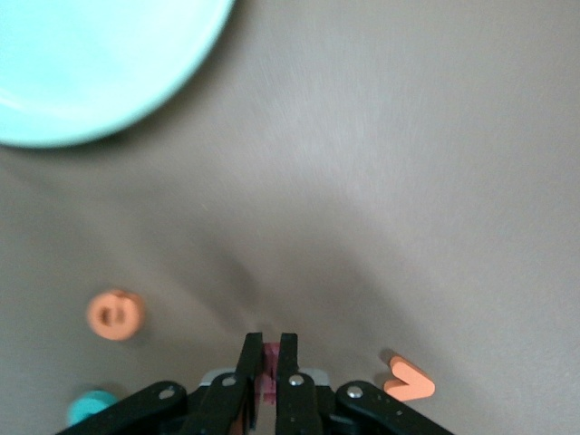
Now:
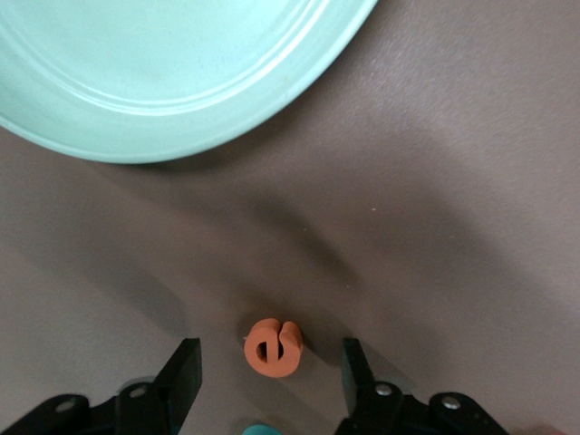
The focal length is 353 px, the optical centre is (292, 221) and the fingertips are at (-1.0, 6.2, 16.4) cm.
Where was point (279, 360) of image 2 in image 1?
[118, 325]
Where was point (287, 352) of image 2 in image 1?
[125, 317]
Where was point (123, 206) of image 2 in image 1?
out of view
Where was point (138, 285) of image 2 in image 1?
out of view
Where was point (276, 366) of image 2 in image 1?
[113, 330]
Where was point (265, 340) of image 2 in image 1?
[109, 306]
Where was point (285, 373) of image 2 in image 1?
[120, 337]
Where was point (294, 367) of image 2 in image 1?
[129, 334]
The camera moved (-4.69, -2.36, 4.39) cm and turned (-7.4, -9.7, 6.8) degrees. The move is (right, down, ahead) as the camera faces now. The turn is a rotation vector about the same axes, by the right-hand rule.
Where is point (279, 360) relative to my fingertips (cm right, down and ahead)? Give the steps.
In image 1: (118, 325)
Lens distortion: small
Corrected for the turn = (118, 325) rotated by (7.4, 9.7, -6.8) degrees = (201, 287)
Disparity in x = 201 − 279 = -78 px
Pixels from centre = 201 − 292 = -91 px
Depth = (focal length × move right − pixels from centre × move ahead) / disparity = (353 × (-4.69) − (-91) × 4.39) / (-78) = (-1655.57 − (-399.49)) / (-78) = -1256.08 / (-78) = 16.1 cm
Right of the camera = (x − centre x) × depth / focal length = (279 − 292) × 16.1 / 353 = -0.6 cm
Down from the camera = (y − centre y) × depth / focal length = (360 − 221) × 16.1 / 353 = 6.3 cm
From the fingertips = (right, down, depth) − fingertips = (-0.6, 6.3, 16.1) − (-1.0, 6.2, 16.4) = (0.4, 0.1, -0.3) cm
Is that point where the fingertips would close? yes
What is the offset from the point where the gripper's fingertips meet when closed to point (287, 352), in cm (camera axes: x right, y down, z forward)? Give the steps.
In image 1: (125, 317)
Lens distortion: small
Corrected for the turn = (125, 317) rotated by (7.4, 9.7, -6.8) degrees = (205, 279)
Disparity in x = 205 − 287 = -82 px
Pixels from centre = 205 − 292 = -87 px
Depth = (focal length × move right − pixels from centre × move ahead) / disparity = (353 × (-4.69) − (-87) × 4.39) / (-82) = (-1655.57 − (-381.93)) / (-82) = -1273.64 / (-82) = 15.5 cm
Right of the camera = (x − centre x) × depth / focal length = (287 − 292) × 15.5 / 353 = -0.2 cm
Down from the camera = (y − centre y) × depth / focal length = (352 − 221) × 15.5 / 353 = 5.8 cm
From the fingertips = (right, down, depth) − fingertips = (-0.2, 5.8, 15.5) − (-1.0, 6.2, 16.4) = (0.8, -0.4, -0.9) cm
Is that point where the fingertips would close? yes
